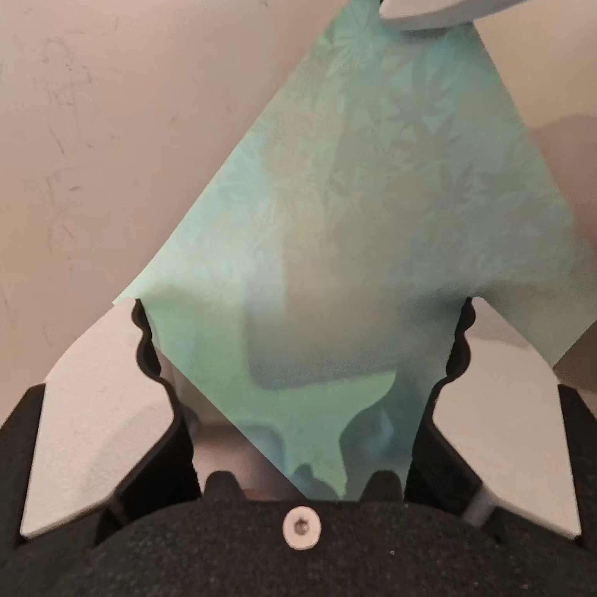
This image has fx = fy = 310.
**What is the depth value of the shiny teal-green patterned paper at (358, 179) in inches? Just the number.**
4.2

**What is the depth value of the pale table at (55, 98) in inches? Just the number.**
5.8

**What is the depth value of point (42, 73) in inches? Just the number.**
5.8

